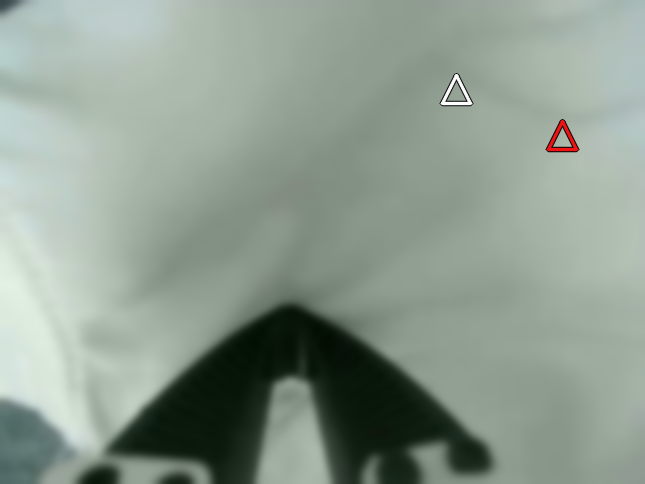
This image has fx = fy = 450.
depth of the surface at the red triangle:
4 inches.
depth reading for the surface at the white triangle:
4 inches.
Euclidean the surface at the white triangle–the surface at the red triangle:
1 inch.
